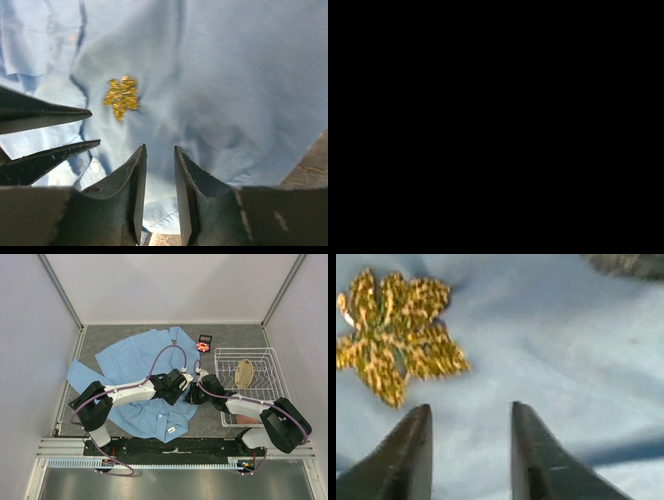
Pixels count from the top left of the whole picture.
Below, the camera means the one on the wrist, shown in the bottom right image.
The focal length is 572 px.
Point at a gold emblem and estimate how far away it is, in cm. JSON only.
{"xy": [394, 340], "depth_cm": 17.7}
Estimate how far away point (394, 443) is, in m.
0.116
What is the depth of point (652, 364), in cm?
16.7
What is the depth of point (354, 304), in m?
0.174
